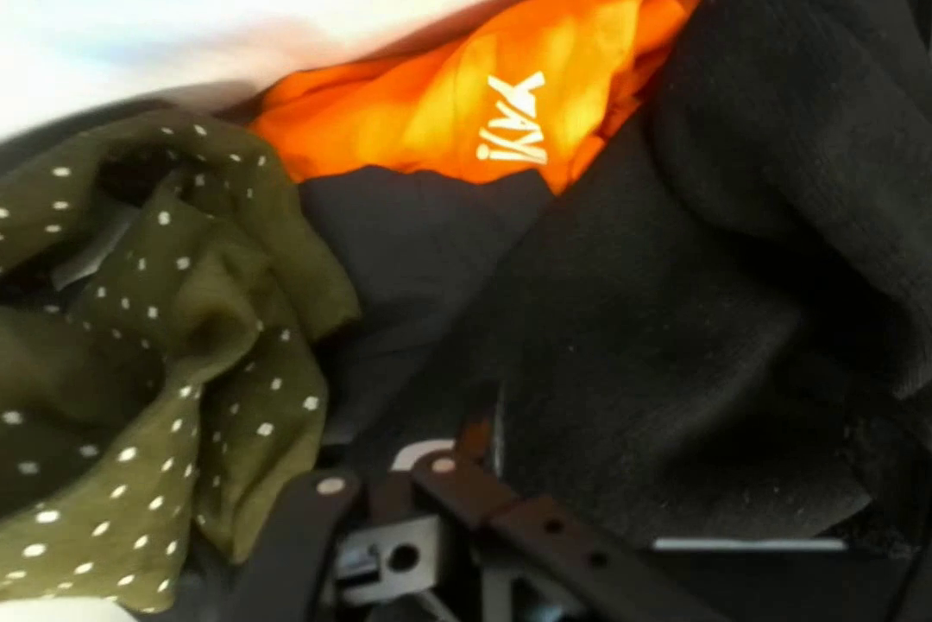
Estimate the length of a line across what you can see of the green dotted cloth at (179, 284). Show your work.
Actual size ≈ 15.7 cm
Endpoints: (179, 110), (179, 574)
Apparent size = 574 − 110 = 464 px
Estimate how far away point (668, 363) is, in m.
0.18
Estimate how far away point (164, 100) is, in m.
0.20
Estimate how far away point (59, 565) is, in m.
0.17
